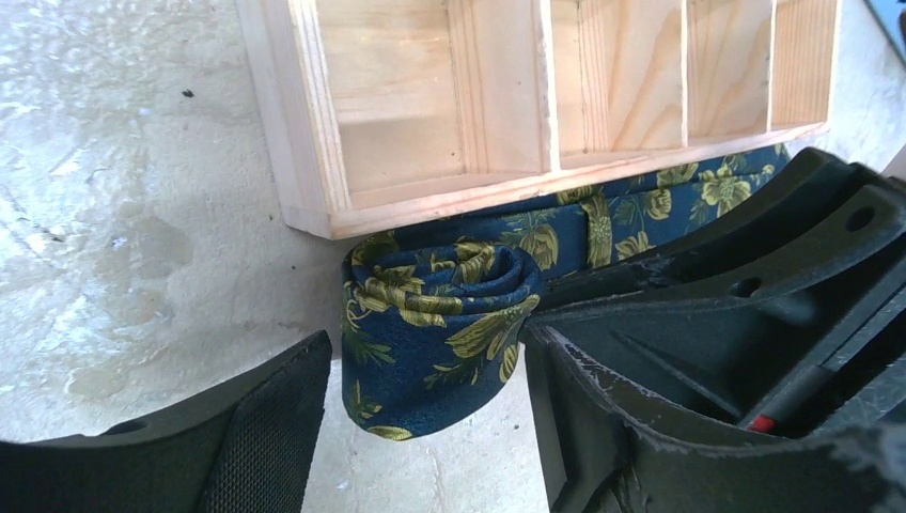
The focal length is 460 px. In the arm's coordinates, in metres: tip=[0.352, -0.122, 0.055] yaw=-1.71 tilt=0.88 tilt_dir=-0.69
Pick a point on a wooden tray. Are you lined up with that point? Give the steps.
Wooden tray: at (451, 107)
Going straight down, the gripper lands at: (436, 338)
Offset right in the image ~ 0.030 m
Offset up in the image ~ 0.083 m
Image right, in the arm's axes = (cos(yaw), sin(yaw)) = (cos(-1.71), sin(-1.71)) = (-0.139, -0.990)
Image up, in the arm's axes = (-sin(yaw), cos(yaw)) = (0.990, -0.139)
Move = offset right * image right + offset up * image up = 0.030 * (-0.139, -0.990) + 0.083 * (0.990, -0.139) = (0.078, -0.041) m
Target = tip + move = (0.352, -0.122) + (0.078, -0.041) = (0.430, -0.163) m
Distance to move = sqrt(0.078**2 + (-0.041)**2) = 0.088 m
Lined up (within 0.02 m)? 0.088 >= 0.02, so no
